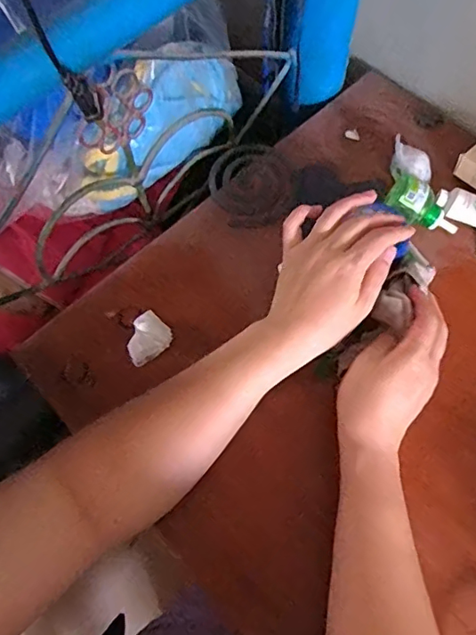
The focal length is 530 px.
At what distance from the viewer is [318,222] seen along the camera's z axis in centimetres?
44.4

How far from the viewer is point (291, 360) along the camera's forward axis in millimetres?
425

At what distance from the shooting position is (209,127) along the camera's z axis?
546 millimetres

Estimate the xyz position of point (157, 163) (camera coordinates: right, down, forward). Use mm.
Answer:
(-80, -154, 528)

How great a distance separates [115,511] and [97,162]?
12.37 inches

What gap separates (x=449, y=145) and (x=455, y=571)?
0.42 metres

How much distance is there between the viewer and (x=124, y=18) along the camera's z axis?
1.252ft

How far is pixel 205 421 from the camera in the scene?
1.336ft

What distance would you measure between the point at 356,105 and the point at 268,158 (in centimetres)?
11.8

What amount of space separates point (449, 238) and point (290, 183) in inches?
6.83

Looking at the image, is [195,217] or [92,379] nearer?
[92,379]

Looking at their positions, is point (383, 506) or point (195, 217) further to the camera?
point (195, 217)

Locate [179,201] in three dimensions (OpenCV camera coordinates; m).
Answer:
(-0.067, -0.133, 0.608)

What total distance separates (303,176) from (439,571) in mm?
395

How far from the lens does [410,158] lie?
0.52m

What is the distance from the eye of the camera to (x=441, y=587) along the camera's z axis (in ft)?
1.32

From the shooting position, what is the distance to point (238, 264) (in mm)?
518

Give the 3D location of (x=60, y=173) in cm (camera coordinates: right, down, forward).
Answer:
(-17.5, -14.2, 52.6)

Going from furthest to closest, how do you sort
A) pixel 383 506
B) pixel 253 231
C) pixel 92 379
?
pixel 253 231
pixel 92 379
pixel 383 506

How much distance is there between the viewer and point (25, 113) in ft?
1.43

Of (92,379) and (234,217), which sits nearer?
(92,379)

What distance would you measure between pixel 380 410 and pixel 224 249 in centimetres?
22.3

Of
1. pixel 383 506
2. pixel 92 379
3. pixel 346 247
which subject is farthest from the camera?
pixel 92 379
